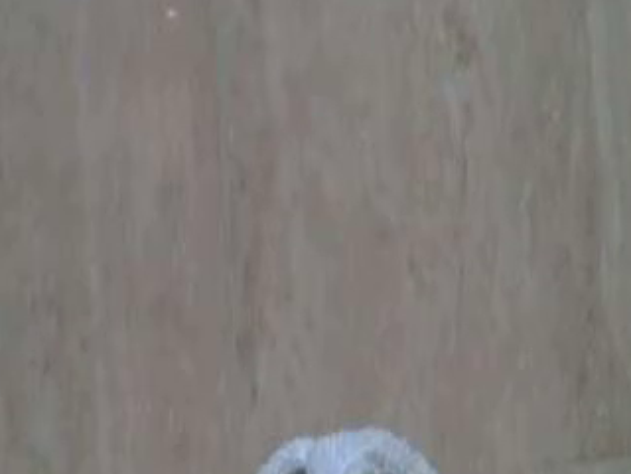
- What's the distance to the surface at (351, 390) from the camera position? Reply in plain English.
- The depth is 254 millimeters.
- From this vantage point, how far off is the surface at (241, 52)? Reply in plain English.
- That's 246 millimeters.
- please estimate depth for the surface at (448, 139)
Reply in plain English.
- Roughly 258 millimeters from the viewpoint.
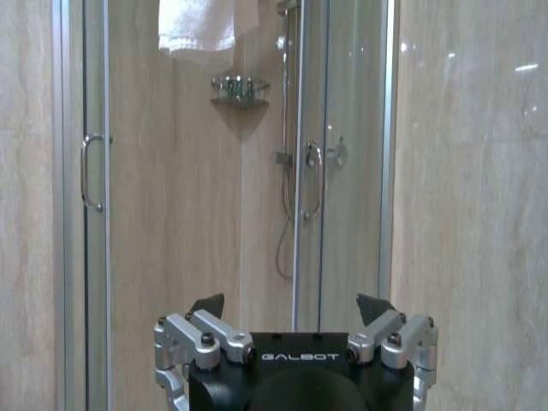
- What's the distance to the surface at (459, 90) from the camera position? Reply in plain English.
- The depth is 843 millimeters.
- From this vantage point, how far off is the surface at (114, 193)? Reply in plain English.
- That's 1104 millimeters.
- please estimate depth for the surface at (168, 212)
Reply in plain English.
- Roughly 1281 millimeters from the viewpoint.
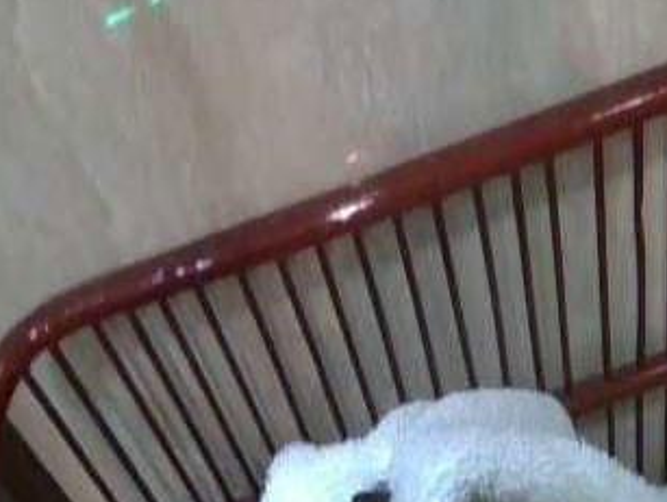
- What's the distance to the surface at (563, 22) from the camera position? Reply in plain English.
- The depth is 245 millimeters.
- From this vantage point, how far off is the surface at (155, 96)? Reply in plain English.
- That's 242 millimeters.
- please estimate depth for the surface at (18, 74)
Reply in plain English.
- Roughly 236 millimeters from the viewpoint.
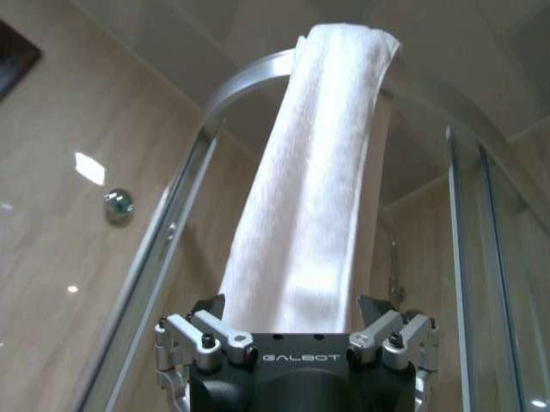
- What's the distance to the surface at (56, 278) from the camera position? Reply in plain English.
- The depth is 792 millimeters.
- From this vantage point, how far off is the surface at (517, 47)? Reply in plain English.
- That's 798 millimeters.
- please estimate depth for the surface at (152, 108)
Reply in plain English.
- Roughly 1090 millimeters from the viewpoint.
